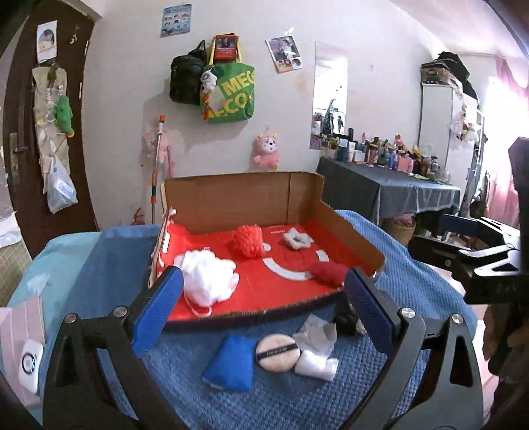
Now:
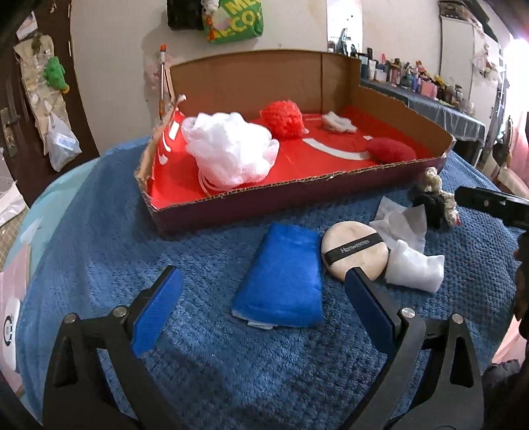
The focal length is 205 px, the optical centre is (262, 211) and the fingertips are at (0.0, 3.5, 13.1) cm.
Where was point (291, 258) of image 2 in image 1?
[236, 355]
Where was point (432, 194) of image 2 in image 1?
[347, 314]
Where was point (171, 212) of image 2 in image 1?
[169, 323]
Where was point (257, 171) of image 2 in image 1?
[222, 298]
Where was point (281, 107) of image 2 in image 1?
[248, 235]
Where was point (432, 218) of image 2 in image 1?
[347, 329]
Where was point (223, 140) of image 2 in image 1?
[200, 280]
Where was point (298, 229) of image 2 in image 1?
[244, 338]
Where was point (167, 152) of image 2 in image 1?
[161, 268]
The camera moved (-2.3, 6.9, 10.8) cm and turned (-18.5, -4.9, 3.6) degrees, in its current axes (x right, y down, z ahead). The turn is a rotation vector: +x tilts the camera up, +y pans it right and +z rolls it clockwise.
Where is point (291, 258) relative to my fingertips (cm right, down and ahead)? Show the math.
Same point in image 1: (236, 355)
Lens distortion: too large to triangulate
Depth by eye ≈ 13.4 cm
Right of the camera = (x − centre x) × depth ÷ focal length = (291 − 262) × 13.4 ÷ 205 = 1.9 cm
Down from the camera = (y − centre y) × depth ÷ focal length = (258 − 211) × 13.4 ÷ 205 = 3.1 cm
Offset = (right, down, depth) − fingertips = (1.9, 3.1, 13.4) − (0.0, 3.5, 13.1) = (1.9, -0.4, 0.3) cm
If I closed now, would that point be between the fingertips? yes
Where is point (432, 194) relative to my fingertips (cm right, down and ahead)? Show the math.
Same point in image 1: (347, 314)
Lens distortion: too large to triangulate
Depth by eye ≈ 14.9 cm
Right of the camera ≈ 16.7 cm
Down from the camera ≈ -1.6 cm
Offset = (right, down, depth) − fingertips = (16.7, -1.6, 14.9) − (0.0, 3.5, 13.1) = (16.7, -5.1, 1.8) cm
If I closed now, would that point be between the fingertips? no
